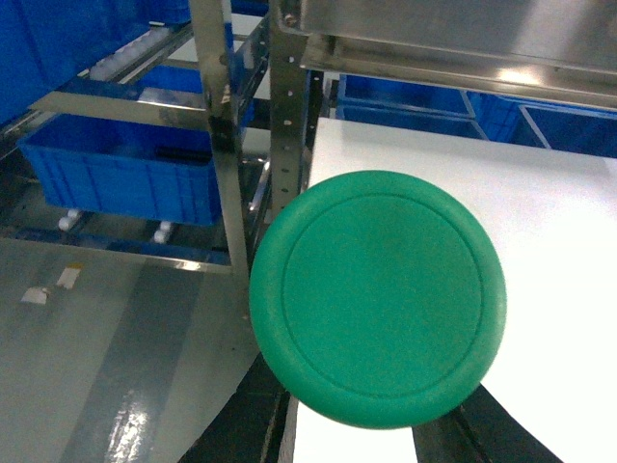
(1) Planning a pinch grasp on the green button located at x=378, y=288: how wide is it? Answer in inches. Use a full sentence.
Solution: A gripper closing on the green button located at x=378, y=288 needs an opening of about 1.6 in.
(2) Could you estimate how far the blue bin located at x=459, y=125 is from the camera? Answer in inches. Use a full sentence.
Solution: In this image, the depth of the blue bin located at x=459, y=125 is roughly 37.8 in.
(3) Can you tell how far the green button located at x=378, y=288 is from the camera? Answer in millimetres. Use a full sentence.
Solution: The z-distance from the camera to the green button located at x=378, y=288 is 64 mm.
